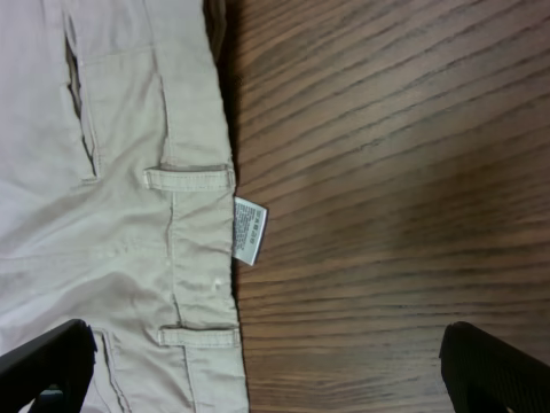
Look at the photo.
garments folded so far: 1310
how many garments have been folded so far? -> 1310 garments have been folded so far.
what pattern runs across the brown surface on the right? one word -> Grain
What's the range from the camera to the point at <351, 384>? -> 8.6 in.
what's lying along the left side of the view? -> It's a pair of light beige pants.
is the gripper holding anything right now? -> No, nothing between the jaws
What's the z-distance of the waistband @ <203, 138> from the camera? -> 8.4 in.
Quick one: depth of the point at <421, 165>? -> 7.2 in.
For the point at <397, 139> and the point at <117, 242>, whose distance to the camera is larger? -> The point at <117, 242>.
